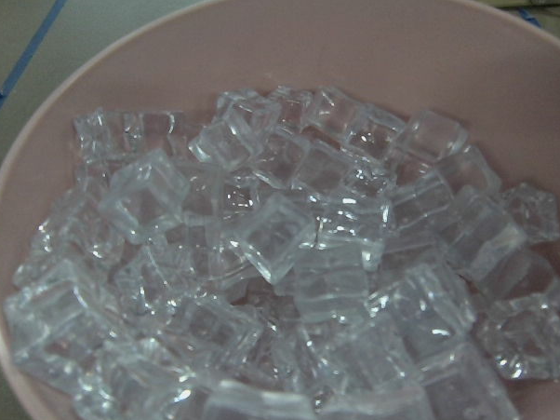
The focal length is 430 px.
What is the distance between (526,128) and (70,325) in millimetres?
185

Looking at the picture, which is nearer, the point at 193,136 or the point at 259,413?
the point at 259,413

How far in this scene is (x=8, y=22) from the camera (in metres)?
0.382

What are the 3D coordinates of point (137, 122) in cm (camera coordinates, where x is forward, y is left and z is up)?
(19.2, 6.3, 3.9)

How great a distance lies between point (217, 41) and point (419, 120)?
10.2cm

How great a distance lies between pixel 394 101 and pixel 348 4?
0.166 ft

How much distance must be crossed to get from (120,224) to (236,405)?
0.296 ft

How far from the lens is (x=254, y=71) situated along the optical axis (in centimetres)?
21.4

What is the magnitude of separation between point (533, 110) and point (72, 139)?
185mm

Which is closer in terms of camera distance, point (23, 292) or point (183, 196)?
point (23, 292)

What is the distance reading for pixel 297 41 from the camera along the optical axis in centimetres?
20.9

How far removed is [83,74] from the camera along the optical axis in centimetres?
17.5

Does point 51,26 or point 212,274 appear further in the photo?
point 51,26

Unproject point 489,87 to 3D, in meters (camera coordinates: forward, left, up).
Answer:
(0.185, -0.090, 0.053)

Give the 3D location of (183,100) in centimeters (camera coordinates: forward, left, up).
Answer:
(20.5, 4.5, 5.2)

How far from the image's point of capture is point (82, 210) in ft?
0.546

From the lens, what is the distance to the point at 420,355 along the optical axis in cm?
13.8

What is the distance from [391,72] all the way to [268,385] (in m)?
0.153

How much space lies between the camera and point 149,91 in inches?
7.68

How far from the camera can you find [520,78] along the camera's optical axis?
0.174 m

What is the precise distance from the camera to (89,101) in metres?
0.178

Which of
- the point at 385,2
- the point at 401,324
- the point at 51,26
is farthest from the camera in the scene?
the point at 51,26

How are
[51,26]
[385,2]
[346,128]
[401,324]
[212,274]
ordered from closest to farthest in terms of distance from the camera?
[401,324], [212,274], [385,2], [346,128], [51,26]
